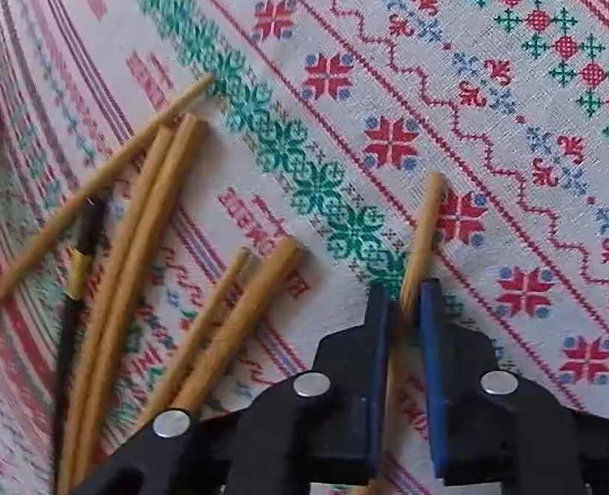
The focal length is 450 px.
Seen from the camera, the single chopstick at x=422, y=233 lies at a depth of 12 centimeters.
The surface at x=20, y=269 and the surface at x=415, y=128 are 18 centimeters apart.
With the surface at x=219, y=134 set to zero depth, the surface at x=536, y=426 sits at -8 centimeters.
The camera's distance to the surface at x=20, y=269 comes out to 18 centimeters.
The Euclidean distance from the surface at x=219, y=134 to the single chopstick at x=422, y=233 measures 7 centimeters.
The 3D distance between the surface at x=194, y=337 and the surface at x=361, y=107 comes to 9 centimeters.
